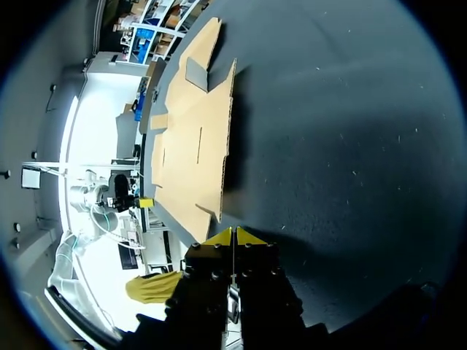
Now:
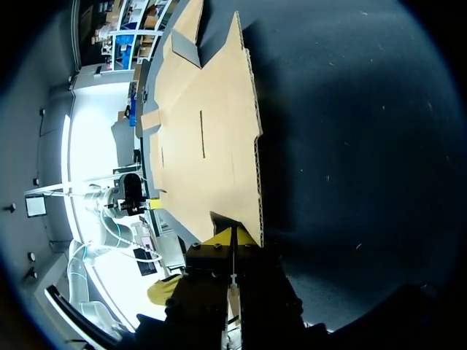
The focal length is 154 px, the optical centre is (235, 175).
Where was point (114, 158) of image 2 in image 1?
[114, 149]
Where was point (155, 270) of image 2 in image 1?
[136, 266]
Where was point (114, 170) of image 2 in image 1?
[113, 161]
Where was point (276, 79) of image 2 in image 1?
[251, 116]
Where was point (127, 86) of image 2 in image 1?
[138, 80]
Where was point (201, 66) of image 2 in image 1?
[207, 91]
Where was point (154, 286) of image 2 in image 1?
[133, 281]
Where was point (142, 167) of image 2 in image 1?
[140, 163]
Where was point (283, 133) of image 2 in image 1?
[249, 153]
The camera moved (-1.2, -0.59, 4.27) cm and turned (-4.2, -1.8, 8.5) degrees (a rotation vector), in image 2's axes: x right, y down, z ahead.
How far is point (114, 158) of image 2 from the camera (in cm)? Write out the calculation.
Same point in image 1: (114, 149)
Lens distortion: too large to triangulate
Estimated depth ≈ 247.2 cm
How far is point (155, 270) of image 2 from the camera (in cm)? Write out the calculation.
Same point in image 1: (136, 266)
Lens distortion: too large to triangulate
Estimated depth ≈ 238.6 cm
